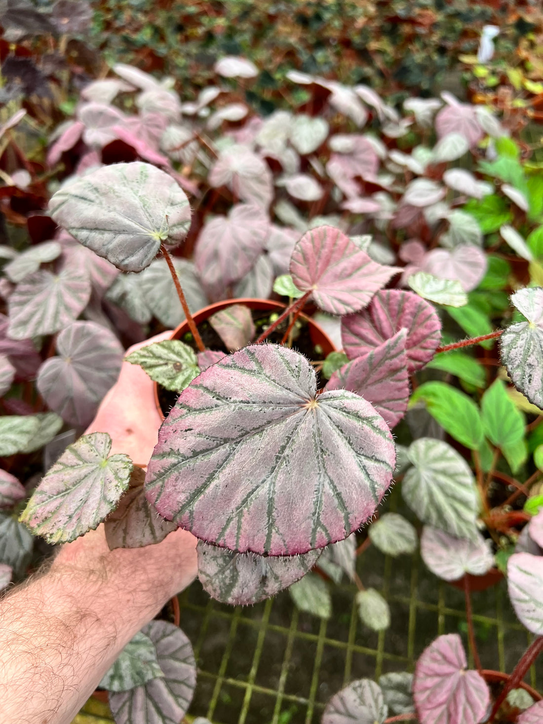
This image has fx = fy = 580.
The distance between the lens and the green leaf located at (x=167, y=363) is 0.34 meters.
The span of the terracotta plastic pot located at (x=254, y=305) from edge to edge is 0.11 meters.
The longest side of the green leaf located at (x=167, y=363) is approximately 0.04 meters.
